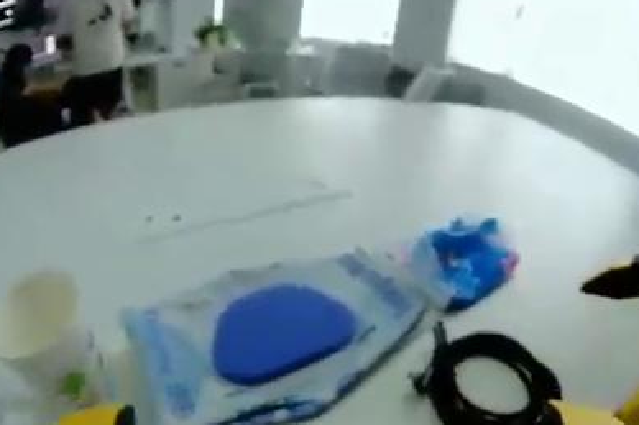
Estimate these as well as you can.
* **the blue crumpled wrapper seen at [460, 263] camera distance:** 33 centimeters
